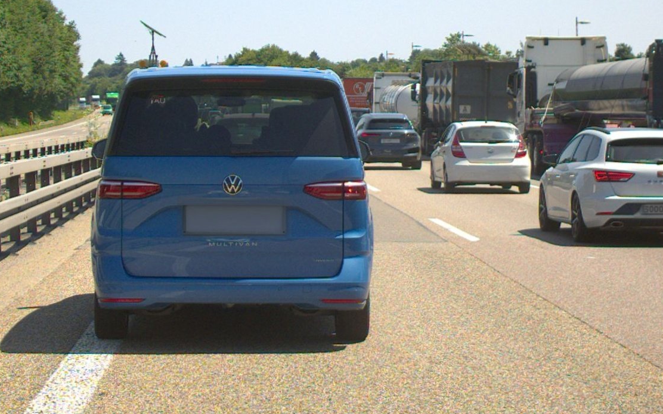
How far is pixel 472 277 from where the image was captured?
1970 centimetres

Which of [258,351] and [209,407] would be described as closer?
[209,407]

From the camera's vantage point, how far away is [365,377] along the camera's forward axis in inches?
477

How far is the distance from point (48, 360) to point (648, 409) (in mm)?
3965

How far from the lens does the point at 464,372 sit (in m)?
12.4

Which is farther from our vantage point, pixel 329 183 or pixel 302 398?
pixel 329 183

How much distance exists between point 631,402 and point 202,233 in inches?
123

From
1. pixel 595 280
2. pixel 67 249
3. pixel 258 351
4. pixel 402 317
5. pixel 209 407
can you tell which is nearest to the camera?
pixel 209 407

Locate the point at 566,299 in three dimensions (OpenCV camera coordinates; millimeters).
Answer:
(1998, 784, 17505)

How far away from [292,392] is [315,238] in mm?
1705

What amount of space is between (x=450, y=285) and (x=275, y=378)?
22.9 feet

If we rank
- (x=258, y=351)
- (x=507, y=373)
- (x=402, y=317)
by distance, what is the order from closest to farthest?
(x=507, y=373) < (x=258, y=351) < (x=402, y=317)

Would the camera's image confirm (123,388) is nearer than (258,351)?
Yes

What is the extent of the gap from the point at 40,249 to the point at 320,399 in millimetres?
12898

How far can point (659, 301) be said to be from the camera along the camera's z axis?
17.4 m

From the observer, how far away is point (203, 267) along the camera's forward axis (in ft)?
42.6

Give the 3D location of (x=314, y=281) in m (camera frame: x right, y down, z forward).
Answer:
(-0.11, 0.47, 13.02)

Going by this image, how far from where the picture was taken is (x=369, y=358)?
43.1 feet

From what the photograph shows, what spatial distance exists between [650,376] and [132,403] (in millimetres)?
3257

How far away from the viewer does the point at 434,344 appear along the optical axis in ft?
45.9

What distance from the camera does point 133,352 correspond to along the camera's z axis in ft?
43.9

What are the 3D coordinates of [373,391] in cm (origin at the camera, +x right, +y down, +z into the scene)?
(24, 103, 1156)

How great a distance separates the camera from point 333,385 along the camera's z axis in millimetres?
11763
